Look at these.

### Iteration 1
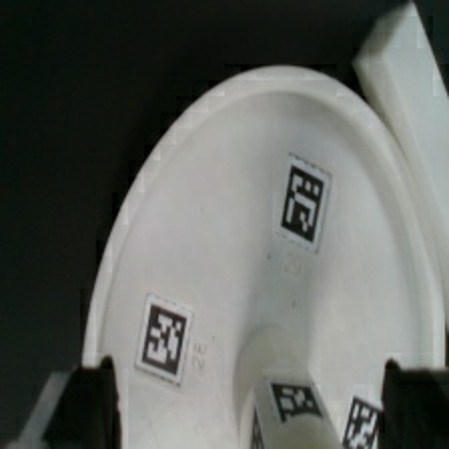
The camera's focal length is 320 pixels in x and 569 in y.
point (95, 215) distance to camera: 17 cm
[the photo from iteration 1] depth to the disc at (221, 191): 17 cm
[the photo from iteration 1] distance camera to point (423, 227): 17 cm

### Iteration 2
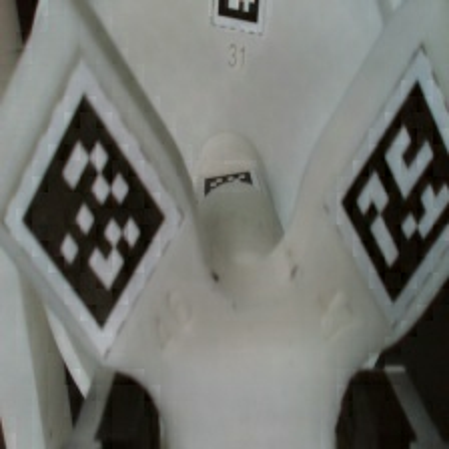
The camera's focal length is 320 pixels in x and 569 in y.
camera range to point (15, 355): 16 cm
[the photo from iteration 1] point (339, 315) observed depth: 19 cm
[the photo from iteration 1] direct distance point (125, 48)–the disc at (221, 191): 6 cm
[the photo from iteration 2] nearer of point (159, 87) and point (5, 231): point (5, 231)
